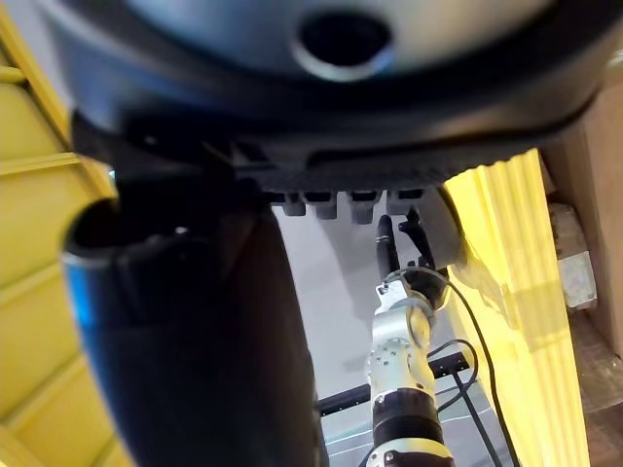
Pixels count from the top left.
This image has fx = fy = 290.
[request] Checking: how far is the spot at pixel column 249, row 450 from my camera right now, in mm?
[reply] 62
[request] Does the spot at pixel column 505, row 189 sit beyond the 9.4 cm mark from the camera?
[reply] Yep.
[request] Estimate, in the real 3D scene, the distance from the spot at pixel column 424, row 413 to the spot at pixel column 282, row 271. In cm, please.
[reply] 34.4
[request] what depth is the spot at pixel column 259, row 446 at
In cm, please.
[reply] 6.3
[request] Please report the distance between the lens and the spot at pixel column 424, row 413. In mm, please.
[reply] 327
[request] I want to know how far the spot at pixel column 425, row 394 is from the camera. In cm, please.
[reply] 34.7
